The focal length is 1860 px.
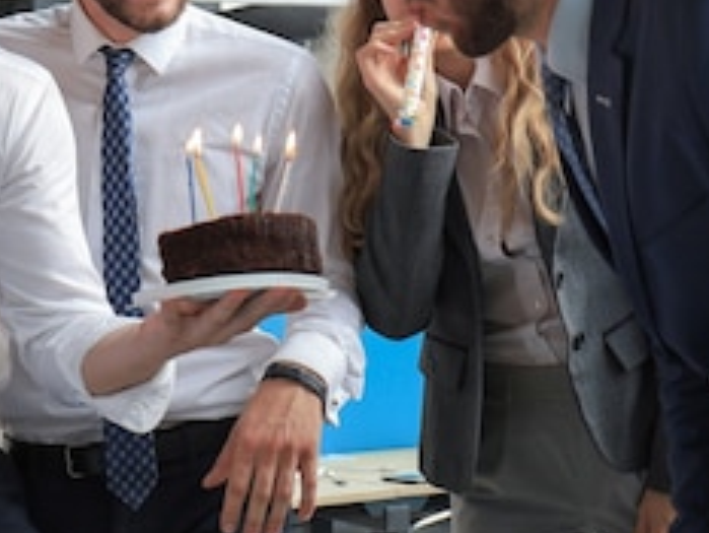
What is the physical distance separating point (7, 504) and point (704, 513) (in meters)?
0.73

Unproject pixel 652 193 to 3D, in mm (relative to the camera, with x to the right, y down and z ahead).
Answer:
(263, -65, 1651)

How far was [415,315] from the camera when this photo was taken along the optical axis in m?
2.44

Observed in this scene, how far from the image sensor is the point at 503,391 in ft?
8.70

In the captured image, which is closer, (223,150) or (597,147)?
(597,147)

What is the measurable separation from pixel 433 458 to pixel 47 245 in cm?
81

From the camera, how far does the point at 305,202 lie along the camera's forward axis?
2.27 meters

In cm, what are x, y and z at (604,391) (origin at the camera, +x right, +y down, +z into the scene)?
(31, 16, 238)

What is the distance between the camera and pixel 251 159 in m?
2.13

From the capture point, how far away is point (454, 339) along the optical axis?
2.58 metres

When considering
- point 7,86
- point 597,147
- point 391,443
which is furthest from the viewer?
point 391,443

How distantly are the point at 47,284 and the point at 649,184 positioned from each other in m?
0.70

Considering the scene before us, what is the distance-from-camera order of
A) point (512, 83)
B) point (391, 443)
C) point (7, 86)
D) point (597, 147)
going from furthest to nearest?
point (391, 443)
point (512, 83)
point (7, 86)
point (597, 147)

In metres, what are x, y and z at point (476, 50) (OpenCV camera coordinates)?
(0.12, -0.21, 1.78)

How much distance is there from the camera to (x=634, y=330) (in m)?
2.39

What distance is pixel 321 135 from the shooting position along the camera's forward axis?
7.49 feet

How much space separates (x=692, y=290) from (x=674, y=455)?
1.01ft

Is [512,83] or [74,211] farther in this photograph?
[512,83]

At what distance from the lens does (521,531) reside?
267cm

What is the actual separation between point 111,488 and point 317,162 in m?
0.48

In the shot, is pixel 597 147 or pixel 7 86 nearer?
pixel 597 147

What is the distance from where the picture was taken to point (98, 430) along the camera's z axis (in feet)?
6.88

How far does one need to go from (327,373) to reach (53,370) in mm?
300
